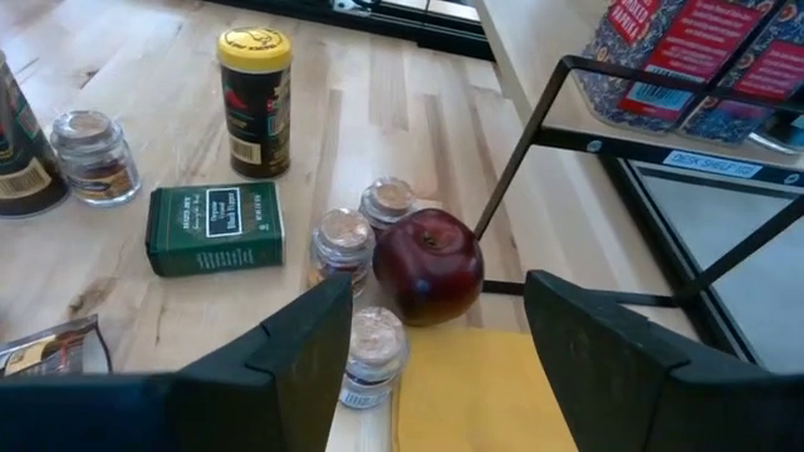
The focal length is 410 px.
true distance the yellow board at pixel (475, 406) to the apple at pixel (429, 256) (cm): 9.6
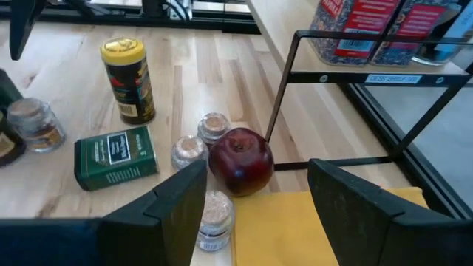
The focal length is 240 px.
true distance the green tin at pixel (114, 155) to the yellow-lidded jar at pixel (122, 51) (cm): 11.7
